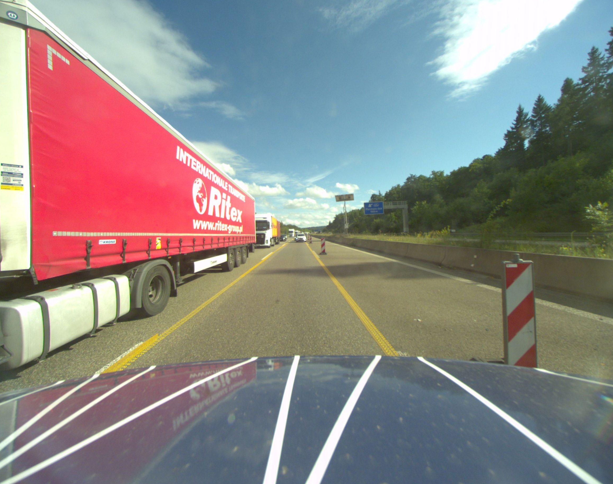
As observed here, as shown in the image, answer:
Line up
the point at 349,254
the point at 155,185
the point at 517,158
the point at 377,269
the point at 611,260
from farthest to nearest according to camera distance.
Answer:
the point at 517,158, the point at 349,254, the point at 377,269, the point at 611,260, the point at 155,185

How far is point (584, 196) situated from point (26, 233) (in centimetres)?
3534

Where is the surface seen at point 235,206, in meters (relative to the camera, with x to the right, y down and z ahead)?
(-3.25, -1.58, 10.64)

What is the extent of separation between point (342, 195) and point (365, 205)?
2517 cm

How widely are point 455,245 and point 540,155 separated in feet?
290

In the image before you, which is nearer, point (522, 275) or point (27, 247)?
point (27, 247)

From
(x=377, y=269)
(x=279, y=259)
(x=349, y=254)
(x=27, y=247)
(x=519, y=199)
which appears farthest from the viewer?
(x=519, y=199)

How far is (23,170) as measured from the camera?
235cm

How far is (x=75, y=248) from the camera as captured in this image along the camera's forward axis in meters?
2.92

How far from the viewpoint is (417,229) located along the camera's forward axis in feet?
194

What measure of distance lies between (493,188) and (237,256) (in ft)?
173

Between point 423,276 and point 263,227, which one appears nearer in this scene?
point 423,276

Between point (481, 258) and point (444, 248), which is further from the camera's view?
point (444, 248)

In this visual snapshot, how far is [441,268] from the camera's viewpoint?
10.2 metres

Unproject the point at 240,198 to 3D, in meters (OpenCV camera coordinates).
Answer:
(-3.29, -2.14, 11.53)

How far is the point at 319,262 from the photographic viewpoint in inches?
530

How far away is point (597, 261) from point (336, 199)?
32.4 metres

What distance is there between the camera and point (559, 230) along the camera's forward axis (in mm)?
27175

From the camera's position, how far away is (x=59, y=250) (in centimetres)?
274

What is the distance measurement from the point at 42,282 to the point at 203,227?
15.1 feet

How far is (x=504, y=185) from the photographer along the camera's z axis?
4392 cm

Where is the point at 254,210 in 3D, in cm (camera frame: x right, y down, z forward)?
(-345, -206, 1562)

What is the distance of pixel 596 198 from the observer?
70.4ft
